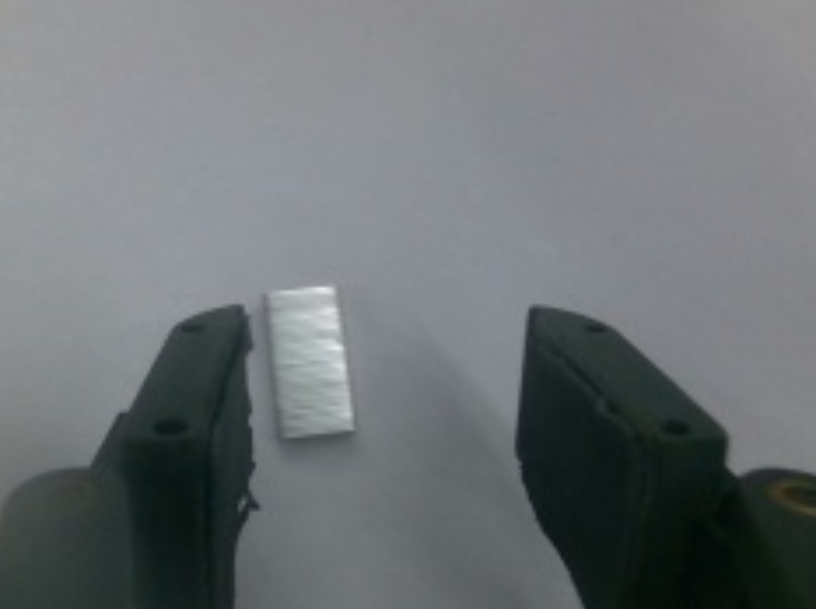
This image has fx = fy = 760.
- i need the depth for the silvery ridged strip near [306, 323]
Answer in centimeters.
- Estimated at 13 centimeters.
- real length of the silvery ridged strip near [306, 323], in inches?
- Maybe 1 inch.
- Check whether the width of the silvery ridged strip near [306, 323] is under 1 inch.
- Yes.
